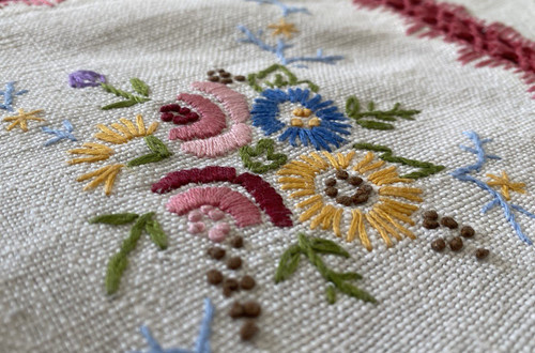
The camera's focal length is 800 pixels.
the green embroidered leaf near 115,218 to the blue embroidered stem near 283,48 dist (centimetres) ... 7
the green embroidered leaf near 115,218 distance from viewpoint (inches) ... 5
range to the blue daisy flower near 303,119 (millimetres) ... 157
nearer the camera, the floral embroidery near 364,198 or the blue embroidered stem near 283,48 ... floral embroidery
